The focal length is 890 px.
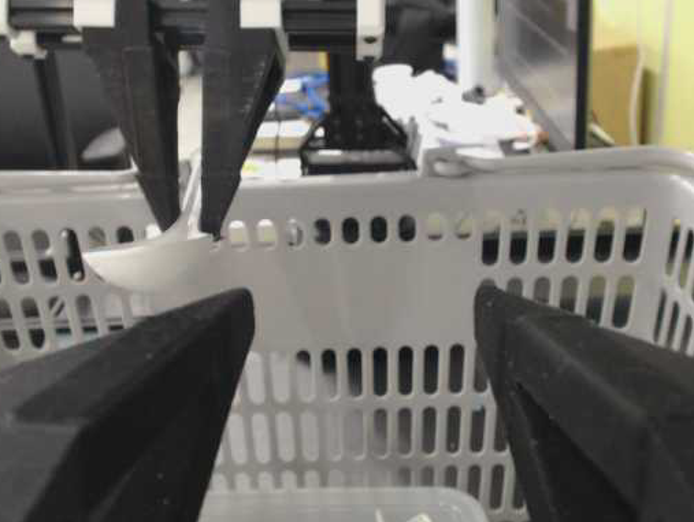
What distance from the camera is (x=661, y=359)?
10.5 cm

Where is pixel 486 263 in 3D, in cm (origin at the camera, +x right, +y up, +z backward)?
(5.8, -0.1, -36.9)

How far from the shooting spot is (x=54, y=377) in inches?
3.97

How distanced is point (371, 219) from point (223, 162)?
0.134 metres

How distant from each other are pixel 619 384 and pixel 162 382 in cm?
5.3

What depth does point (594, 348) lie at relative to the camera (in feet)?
0.361

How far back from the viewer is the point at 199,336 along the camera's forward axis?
0.402 ft

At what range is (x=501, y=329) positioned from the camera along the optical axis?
0.134 metres

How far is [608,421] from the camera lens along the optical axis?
90 mm

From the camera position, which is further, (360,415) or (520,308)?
(360,415)

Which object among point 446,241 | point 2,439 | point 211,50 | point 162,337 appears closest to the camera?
point 2,439

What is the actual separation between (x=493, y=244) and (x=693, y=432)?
0.285 m

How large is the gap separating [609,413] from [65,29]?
0.773 ft

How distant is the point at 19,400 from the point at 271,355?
0.951 feet

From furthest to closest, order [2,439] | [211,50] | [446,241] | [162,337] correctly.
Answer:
[446,241] → [211,50] → [162,337] → [2,439]

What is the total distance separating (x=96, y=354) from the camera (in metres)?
0.111

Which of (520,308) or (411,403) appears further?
(411,403)

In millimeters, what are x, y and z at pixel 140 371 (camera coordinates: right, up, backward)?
(-24, -13, -104)

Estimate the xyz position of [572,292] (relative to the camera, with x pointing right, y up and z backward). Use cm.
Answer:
(9.5, -1.3, -37.6)

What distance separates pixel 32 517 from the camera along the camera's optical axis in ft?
0.255

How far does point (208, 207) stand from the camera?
246mm

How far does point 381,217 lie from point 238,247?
2.47 inches

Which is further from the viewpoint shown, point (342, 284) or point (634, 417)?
point (342, 284)
